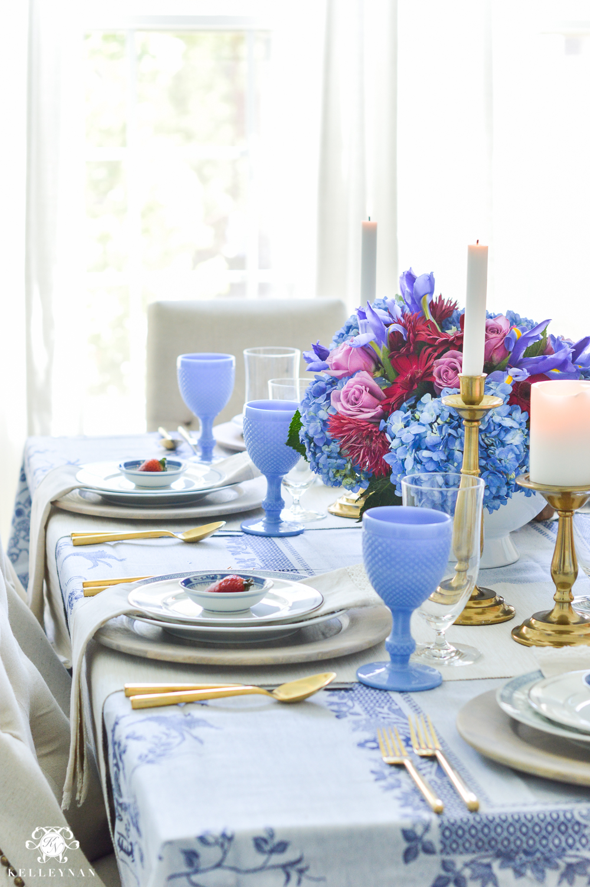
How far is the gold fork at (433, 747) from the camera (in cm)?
201.6
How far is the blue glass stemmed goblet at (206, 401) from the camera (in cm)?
312.4
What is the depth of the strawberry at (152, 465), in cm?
289.5
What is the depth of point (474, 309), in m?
2.320
